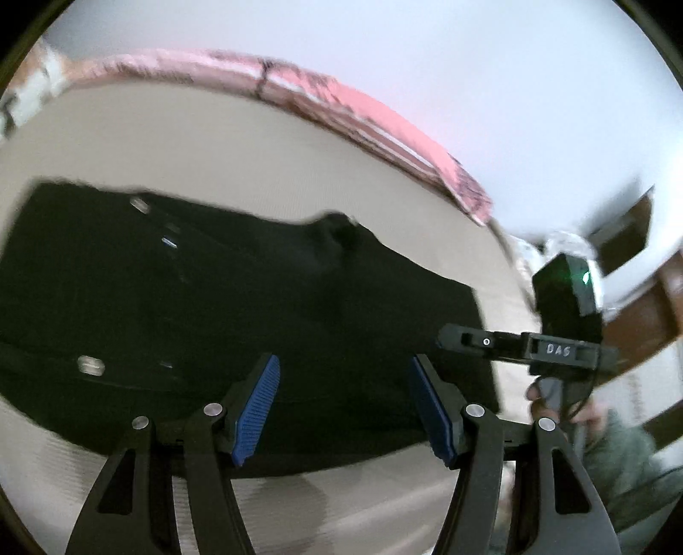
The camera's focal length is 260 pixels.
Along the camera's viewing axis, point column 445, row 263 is 427 mm out.
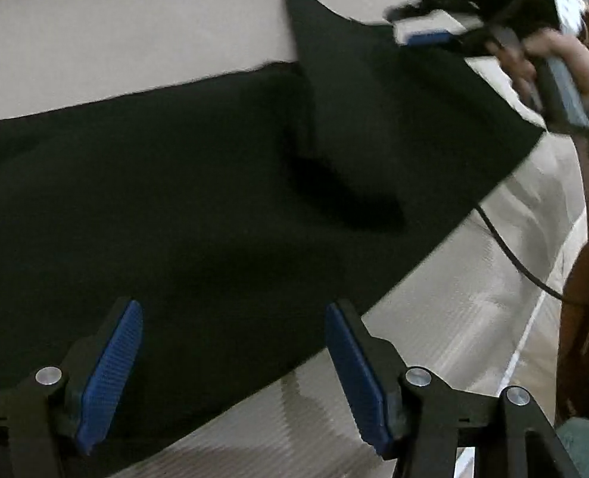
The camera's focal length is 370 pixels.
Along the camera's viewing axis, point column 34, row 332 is 142 mm out.
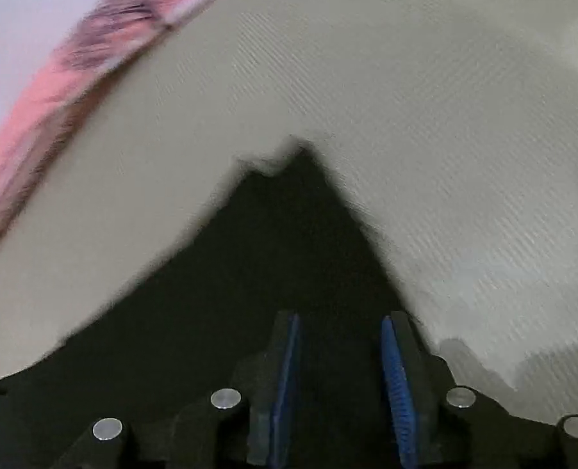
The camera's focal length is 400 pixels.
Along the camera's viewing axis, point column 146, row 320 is 237 mm out.
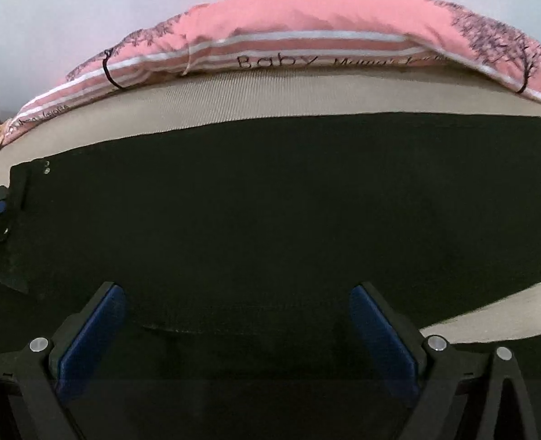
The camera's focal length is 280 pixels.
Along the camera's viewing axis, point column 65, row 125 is 332 mm out.
